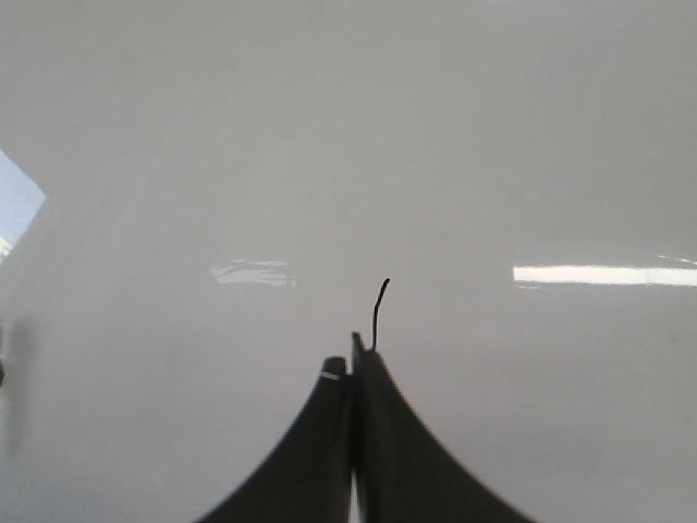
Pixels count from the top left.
What is the direct line distance between pixel (639, 60) and pixel (137, 218), in centimeters? No need to be exact. Tell me briefly.
From pixel (639, 60) to pixel (137, 218) it is 45 cm.

Tell me how far it is between pixel (648, 136) and pixel (576, 354). In centimeters, please. No need to be exact. Tell me briefly.
The estimated distance from pixel (576, 354) to pixel (648, 136) is 16 cm.

What's the depth of pixel (338, 44) in this frame, in centimeters? No need to be exact. Tell me briefly.
The z-distance from the camera to pixel (338, 44) is 48 cm.

I need the actual distance from pixel (338, 44) to pixel (59, 64), not the on-screen one. In centimeters, please. No need to be exact. Tell me briefly.
Taking depth into account, pixel (338, 44) and pixel (59, 64) are 33 cm apart.

